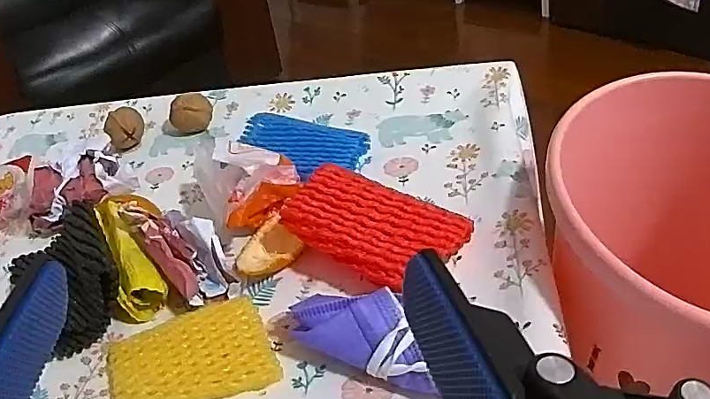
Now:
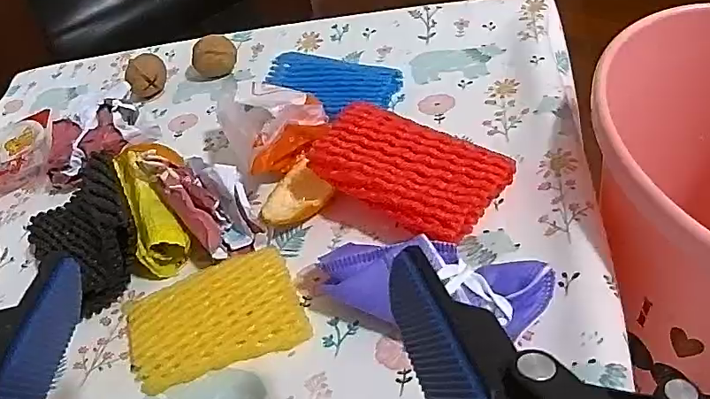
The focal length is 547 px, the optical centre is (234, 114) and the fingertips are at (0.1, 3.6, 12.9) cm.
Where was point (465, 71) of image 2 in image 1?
[429, 136]
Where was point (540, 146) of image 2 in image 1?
[497, 207]
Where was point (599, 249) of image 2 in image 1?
[549, 301]
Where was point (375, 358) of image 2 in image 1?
[341, 398]
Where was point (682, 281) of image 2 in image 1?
[628, 330]
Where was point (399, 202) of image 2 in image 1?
[364, 258]
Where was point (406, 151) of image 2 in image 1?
[371, 211]
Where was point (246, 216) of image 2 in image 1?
[221, 266]
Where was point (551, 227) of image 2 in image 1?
[505, 282]
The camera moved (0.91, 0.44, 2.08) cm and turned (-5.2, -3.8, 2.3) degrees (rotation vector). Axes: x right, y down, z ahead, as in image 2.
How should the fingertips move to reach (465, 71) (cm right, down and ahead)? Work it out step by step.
Same point in image 1: (429, 136)
Lens distortion: too large to triangulate
Depth by eye ≈ 33.8 cm
Right of the camera ≈ 15.3 cm
Down from the camera ≈ -2.9 cm
Offset = (right, down, depth) − fingertips = (15.3, -2.9, 33.8) − (0.1, 3.6, 12.9) = (15.2, -6.5, 20.9) cm
If I closed now, would that point be between the fingertips? no
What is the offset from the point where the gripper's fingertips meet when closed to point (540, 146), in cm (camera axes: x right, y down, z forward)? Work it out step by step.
Same point in image 1: (497, 207)
Lens distortion: too large to triangulate
Depth by eye ≈ 25.2 cm
Right of the camera ≈ 15.9 cm
Down from the camera ≈ 1.6 cm
Offset = (right, down, depth) − fingertips = (15.9, 1.6, 25.2) − (0.1, 3.6, 12.9) = (15.8, -2.0, 12.3) cm
If I closed now, would that point be between the fingertips? no
